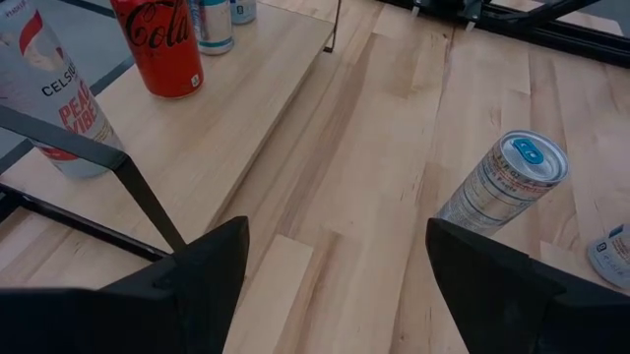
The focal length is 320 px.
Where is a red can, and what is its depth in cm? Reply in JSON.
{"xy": [154, 20], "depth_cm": 28.5}
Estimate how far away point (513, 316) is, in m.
0.069
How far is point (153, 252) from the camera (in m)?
0.272
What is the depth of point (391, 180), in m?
0.385
